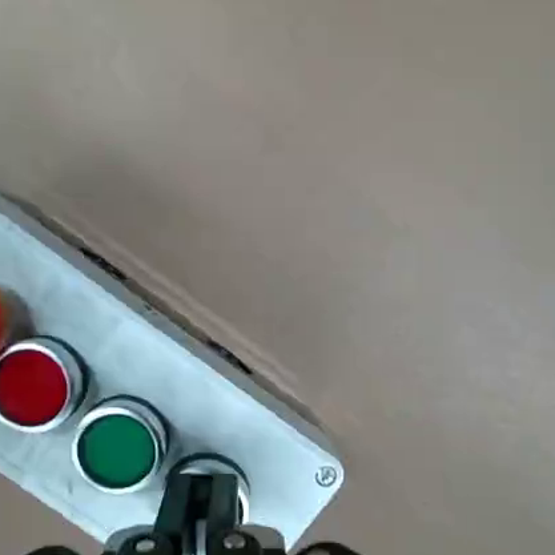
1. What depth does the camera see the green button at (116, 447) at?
15.8 cm.
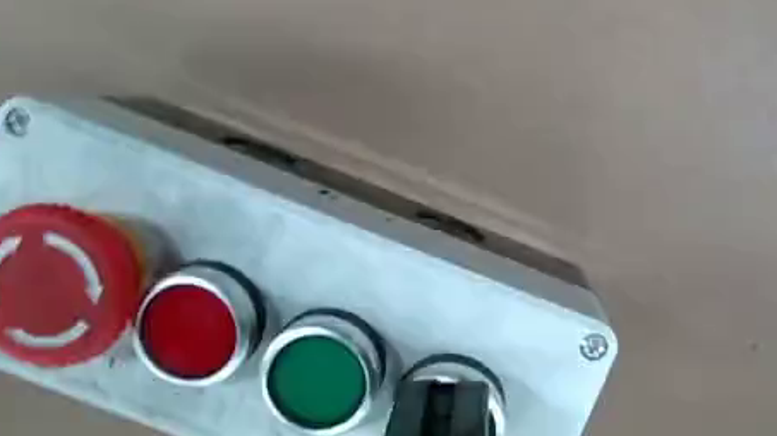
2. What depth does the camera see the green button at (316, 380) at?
15.8 cm.
